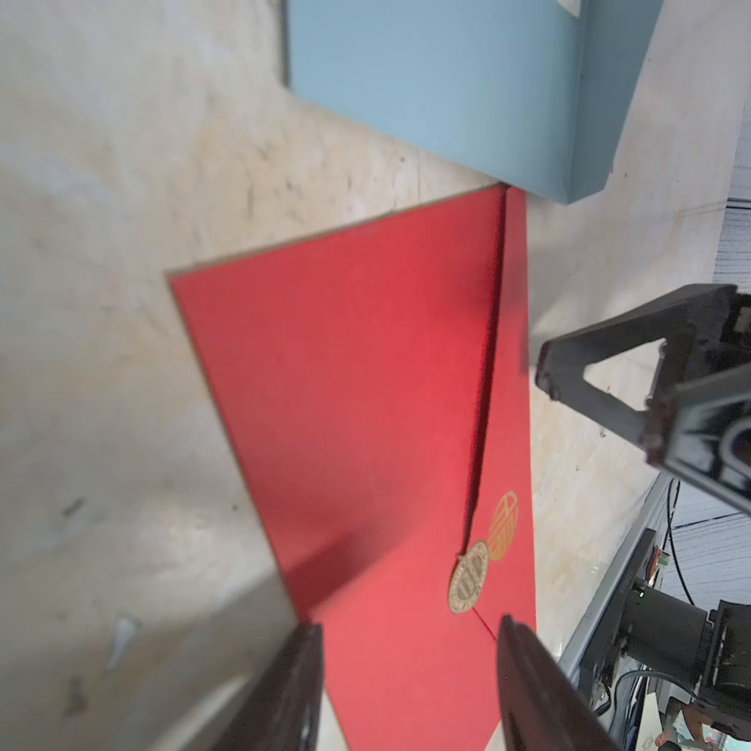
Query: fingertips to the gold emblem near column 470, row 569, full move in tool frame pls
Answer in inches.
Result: right by 1.0 in, down by 1.1 in, forward by 1.7 in
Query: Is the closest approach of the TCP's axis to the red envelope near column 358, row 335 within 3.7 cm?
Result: nope
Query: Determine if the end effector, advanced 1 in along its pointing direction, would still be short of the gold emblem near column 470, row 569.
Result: yep
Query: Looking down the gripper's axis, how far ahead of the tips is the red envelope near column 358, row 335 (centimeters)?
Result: about 2.0 cm
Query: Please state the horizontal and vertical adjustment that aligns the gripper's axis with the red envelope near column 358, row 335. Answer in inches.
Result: left by 0.3 in, up by 2.4 in
